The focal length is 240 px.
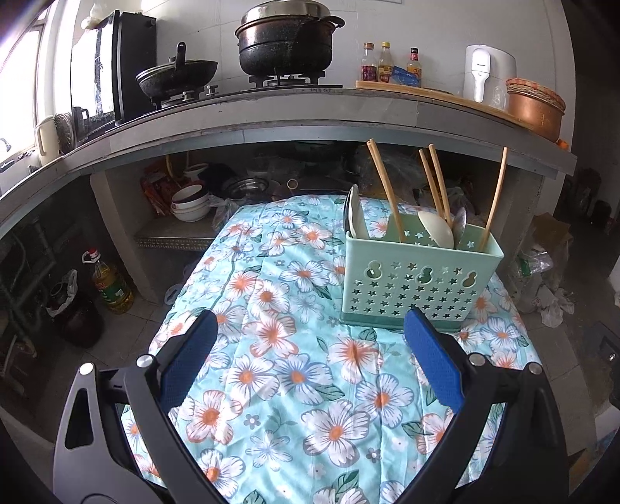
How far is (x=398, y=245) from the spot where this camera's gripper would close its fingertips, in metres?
0.130

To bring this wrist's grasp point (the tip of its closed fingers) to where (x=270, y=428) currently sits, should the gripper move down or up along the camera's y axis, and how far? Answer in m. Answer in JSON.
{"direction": "down", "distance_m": 0.152}

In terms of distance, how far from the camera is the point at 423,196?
0.761m

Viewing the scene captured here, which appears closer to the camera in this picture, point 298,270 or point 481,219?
point 298,270

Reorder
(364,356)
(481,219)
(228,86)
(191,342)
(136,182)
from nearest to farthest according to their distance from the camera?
(191,342)
(364,356)
(481,219)
(136,182)
(228,86)

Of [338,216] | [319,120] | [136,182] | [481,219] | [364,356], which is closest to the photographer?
[364,356]

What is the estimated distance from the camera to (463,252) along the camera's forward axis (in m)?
0.209

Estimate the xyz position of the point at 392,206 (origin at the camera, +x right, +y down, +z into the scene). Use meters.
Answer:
(0.089, -0.044, 0.251)

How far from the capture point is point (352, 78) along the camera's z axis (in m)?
0.792

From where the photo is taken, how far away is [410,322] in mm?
108

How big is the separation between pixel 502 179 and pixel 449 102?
27.2 centimetres

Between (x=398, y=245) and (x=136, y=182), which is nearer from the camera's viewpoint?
(x=398, y=245)

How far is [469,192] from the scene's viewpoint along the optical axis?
768 mm

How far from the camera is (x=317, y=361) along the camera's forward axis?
0.262 metres

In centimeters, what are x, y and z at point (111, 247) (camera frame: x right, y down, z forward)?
(-91.8, 0.3, 80.4)

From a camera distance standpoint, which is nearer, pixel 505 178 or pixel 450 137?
pixel 450 137

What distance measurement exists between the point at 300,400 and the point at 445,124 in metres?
0.542

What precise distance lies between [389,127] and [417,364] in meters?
0.422

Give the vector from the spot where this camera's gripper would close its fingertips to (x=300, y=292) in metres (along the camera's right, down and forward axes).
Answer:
(-0.017, 0.032, 0.211)

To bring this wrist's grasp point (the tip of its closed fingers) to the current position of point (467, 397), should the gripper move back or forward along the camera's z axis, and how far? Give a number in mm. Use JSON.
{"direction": "back", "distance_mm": 81}

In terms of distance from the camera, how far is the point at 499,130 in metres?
0.371

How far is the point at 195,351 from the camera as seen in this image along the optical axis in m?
0.085

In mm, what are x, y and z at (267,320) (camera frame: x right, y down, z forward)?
(-58, 96, 298)

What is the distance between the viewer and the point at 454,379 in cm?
6.2

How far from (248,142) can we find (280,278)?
13.26 inches

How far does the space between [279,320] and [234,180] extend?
2.774 feet

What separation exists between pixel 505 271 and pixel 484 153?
48.7 centimetres
